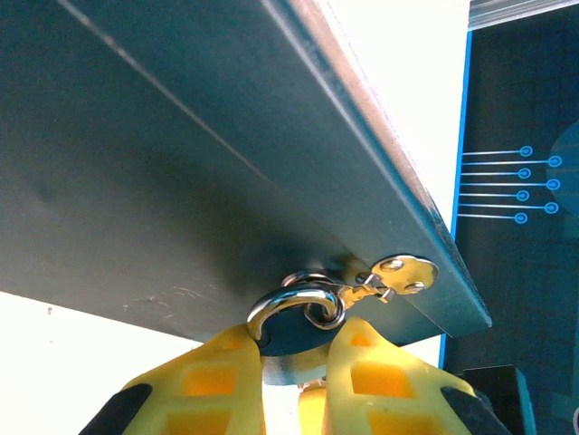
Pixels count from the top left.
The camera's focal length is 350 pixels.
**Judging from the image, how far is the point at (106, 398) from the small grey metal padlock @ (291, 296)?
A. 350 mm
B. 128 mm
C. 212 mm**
B. 128 mm

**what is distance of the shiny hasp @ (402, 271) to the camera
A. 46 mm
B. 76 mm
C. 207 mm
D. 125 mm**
B. 76 mm

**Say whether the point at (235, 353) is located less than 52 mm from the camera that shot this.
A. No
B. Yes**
A. No

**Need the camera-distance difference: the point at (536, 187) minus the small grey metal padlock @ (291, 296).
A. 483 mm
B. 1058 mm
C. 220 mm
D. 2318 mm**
A. 483 mm

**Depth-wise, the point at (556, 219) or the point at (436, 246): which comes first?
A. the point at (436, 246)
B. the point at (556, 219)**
A. the point at (436, 246)

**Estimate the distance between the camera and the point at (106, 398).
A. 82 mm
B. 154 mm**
B. 154 mm

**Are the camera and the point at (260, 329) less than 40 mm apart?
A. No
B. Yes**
A. No

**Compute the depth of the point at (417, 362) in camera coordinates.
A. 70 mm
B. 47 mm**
A. 70 mm

